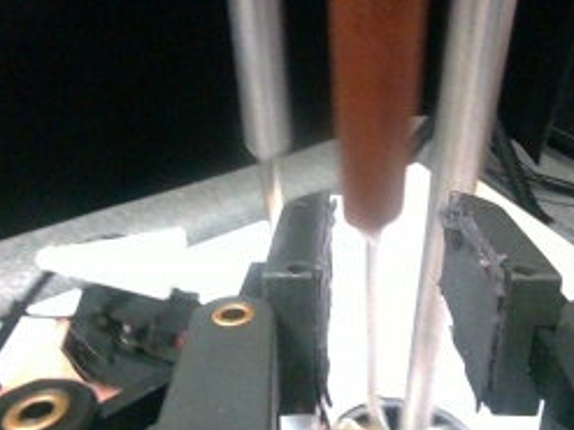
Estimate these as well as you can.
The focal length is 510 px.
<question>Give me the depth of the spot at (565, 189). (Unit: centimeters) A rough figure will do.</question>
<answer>147cm</answer>
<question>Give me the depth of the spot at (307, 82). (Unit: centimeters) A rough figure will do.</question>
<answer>143cm</answer>
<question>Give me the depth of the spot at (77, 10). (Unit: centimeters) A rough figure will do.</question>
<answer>108cm</answer>
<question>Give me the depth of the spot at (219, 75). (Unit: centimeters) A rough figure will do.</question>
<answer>130cm</answer>
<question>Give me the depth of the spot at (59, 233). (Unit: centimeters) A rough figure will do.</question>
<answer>139cm</answer>
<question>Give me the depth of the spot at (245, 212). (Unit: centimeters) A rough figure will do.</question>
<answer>140cm</answer>
